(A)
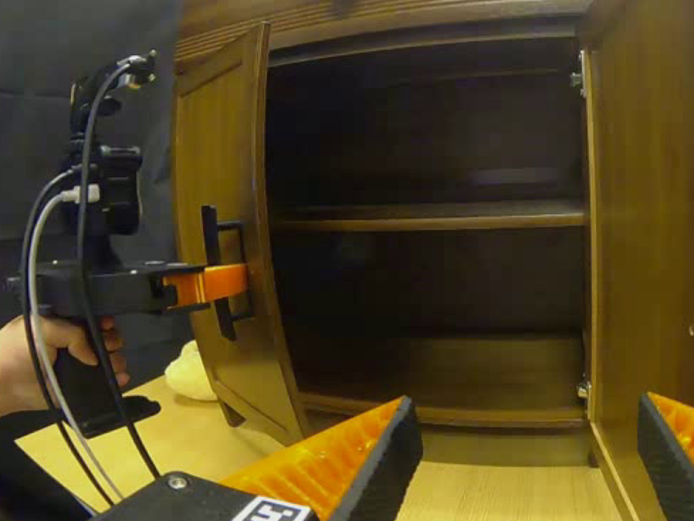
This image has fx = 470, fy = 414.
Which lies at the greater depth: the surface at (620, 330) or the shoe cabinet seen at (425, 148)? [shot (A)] The shoe cabinet seen at (425, 148).
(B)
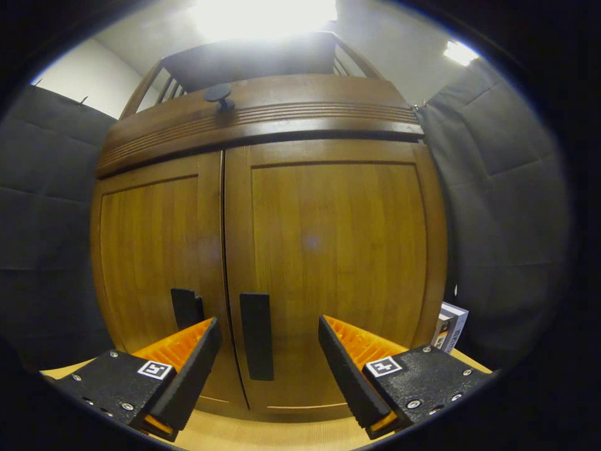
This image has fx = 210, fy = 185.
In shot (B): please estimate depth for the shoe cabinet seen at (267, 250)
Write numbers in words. Eight inches.
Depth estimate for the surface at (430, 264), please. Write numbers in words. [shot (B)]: Eight inches.
